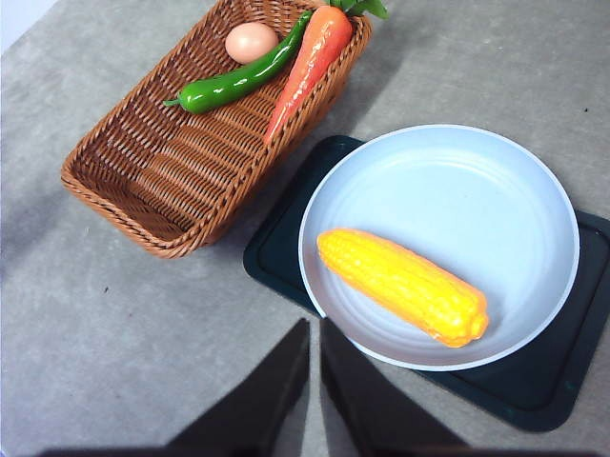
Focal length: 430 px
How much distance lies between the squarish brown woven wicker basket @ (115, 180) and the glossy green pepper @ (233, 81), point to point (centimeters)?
Around 15.8 centimeters.
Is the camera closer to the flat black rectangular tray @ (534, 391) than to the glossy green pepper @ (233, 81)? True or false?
true
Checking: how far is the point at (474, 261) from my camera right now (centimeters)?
Depth: 32.4 centimeters.
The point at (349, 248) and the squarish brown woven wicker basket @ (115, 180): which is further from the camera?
The squarish brown woven wicker basket @ (115, 180) is further.
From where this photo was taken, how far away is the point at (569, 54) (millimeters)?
Close to 392 millimeters.
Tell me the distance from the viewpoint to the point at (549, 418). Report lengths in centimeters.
I'd say 26.6 centimeters.
